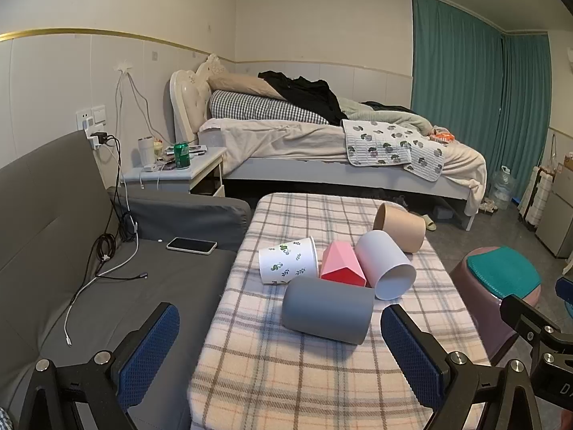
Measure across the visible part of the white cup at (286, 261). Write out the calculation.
Physical size ≈ 8.1 cm
Endpoints: (259, 267), (316, 256)
Apparent size = √((316 − 259)² + (267 − 256)²) = 58 px
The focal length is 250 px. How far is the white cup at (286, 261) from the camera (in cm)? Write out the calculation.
Distance from the camera = focal length × physical size / apparent size = 250 × 8.1 / 58 = 34.9 cm
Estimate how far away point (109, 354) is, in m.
0.063
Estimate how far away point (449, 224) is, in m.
1.562
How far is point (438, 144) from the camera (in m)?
1.267
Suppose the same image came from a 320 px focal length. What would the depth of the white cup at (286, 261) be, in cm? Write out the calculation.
Distance from the camera = focal length × physical size / apparent size = 320 × 8.1 / 58 = 44.7 cm
